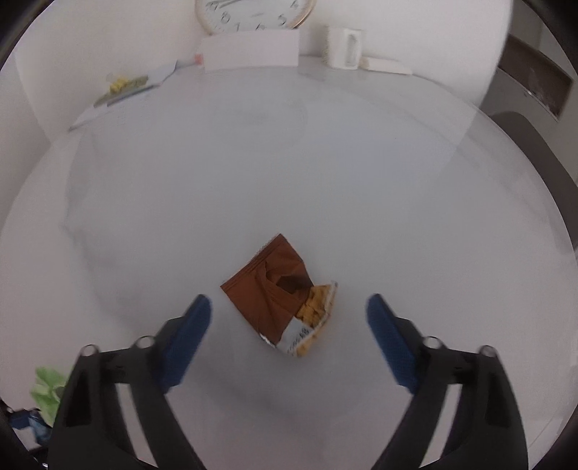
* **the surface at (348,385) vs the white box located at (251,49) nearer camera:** the surface at (348,385)
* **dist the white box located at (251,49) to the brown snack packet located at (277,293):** 425 millimeters
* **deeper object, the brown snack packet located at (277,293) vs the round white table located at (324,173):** the round white table
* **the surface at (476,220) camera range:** 170 millimeters
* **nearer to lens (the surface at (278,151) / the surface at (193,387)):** the surface at (193,387)
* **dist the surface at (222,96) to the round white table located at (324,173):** 209 millimeters
